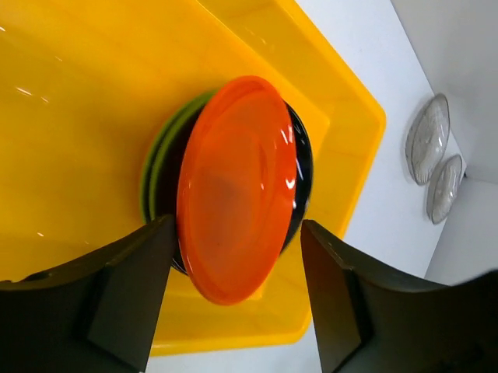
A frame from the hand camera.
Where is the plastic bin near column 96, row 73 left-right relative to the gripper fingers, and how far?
87 millimetres to the left
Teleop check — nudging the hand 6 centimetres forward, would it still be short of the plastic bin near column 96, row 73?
yes
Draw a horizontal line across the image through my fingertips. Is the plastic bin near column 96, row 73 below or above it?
above
